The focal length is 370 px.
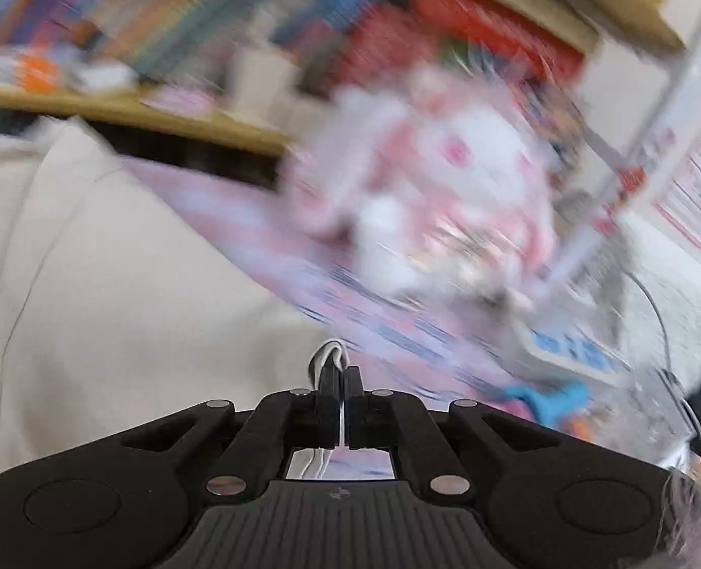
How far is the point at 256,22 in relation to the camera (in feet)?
0.966

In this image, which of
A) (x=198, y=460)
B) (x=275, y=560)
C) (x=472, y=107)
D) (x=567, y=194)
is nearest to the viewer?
(x=275, y=560)

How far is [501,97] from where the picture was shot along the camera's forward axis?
0.238 metres

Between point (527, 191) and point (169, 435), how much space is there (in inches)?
11.83

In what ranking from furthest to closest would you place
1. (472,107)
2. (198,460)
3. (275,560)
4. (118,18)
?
(118,18) > (472,107) > (198,460) > (275,560)

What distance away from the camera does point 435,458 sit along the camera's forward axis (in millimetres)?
65

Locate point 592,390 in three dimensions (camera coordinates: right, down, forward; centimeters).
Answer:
(20.4, 8.8, 26.2)

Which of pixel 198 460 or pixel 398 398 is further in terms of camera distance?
pixel 398 398

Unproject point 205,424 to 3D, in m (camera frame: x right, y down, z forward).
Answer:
(-0.032, 0.031, 0.076)

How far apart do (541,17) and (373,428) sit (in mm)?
414

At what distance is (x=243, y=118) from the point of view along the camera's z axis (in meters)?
0.322

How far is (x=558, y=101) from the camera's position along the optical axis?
325 mm

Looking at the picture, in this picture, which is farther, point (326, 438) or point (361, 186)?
point (361, 186)

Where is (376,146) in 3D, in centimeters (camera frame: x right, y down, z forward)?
(1.9, -9.4, 24.9)

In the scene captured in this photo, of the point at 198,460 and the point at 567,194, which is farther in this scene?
the point at 567,194

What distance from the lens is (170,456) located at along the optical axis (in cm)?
6.0

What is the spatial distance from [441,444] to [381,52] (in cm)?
35.6

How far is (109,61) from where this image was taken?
0.964 ft

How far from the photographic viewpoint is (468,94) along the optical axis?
234mm

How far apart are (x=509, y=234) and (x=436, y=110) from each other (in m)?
0.119

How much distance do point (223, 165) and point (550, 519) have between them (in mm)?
364

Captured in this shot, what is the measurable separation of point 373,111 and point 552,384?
244 mm

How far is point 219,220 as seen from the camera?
0.282m
